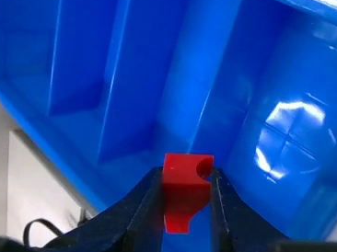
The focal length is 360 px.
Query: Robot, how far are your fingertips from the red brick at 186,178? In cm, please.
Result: I estimate 1.3 cm.
